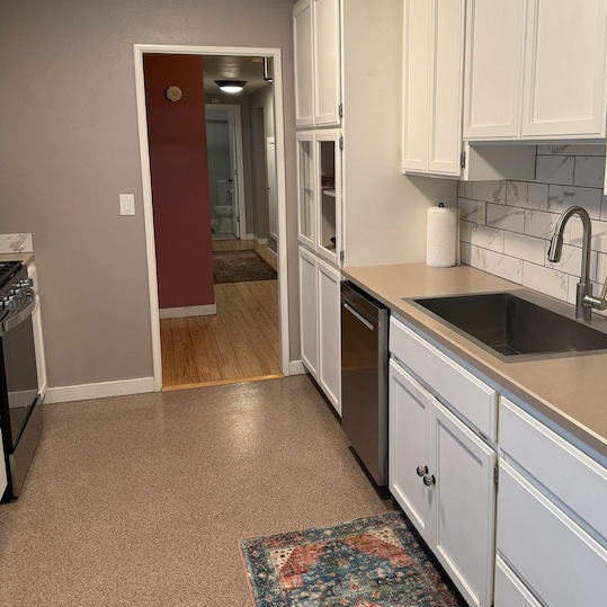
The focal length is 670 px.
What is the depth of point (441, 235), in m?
3.162
